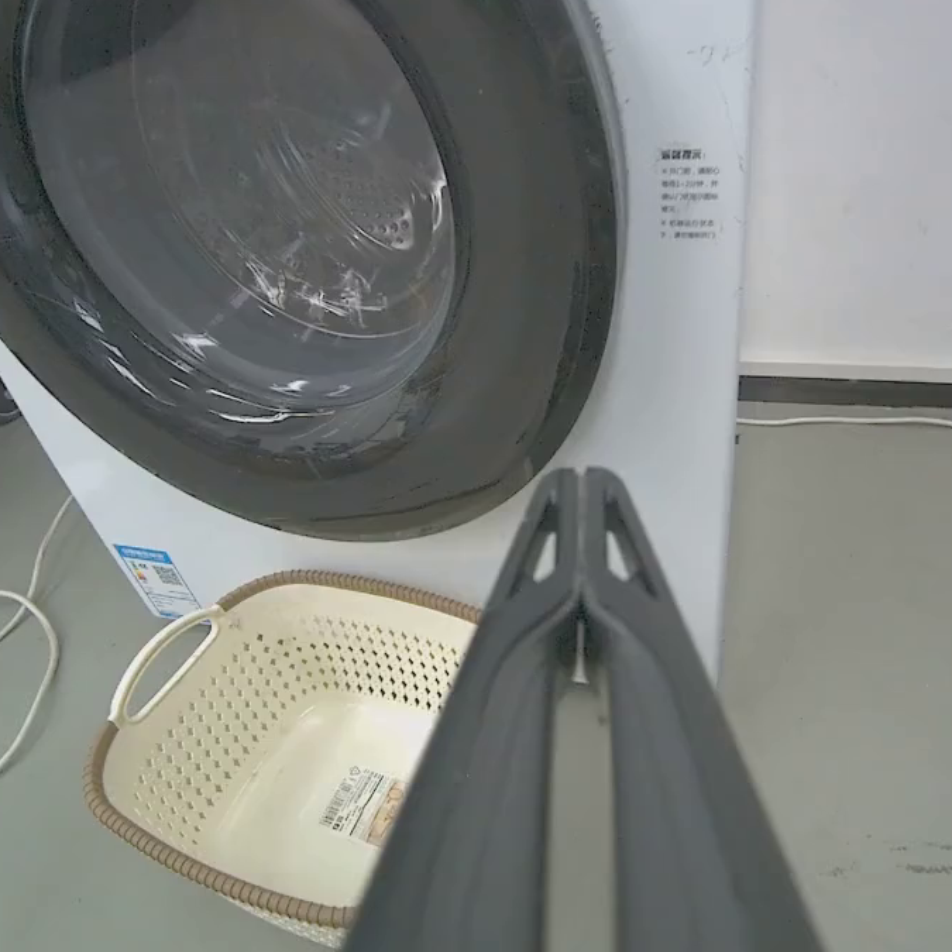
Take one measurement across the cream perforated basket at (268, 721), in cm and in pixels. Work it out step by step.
Real size ≈ 25.1 cm
Edges: (201, 883), (331, 574)
Size in pixels = √((331 - 201)² + (883 - 574)²) = 335 px
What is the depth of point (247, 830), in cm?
58.1
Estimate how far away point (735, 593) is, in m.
0.750
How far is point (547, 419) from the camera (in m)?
0.404
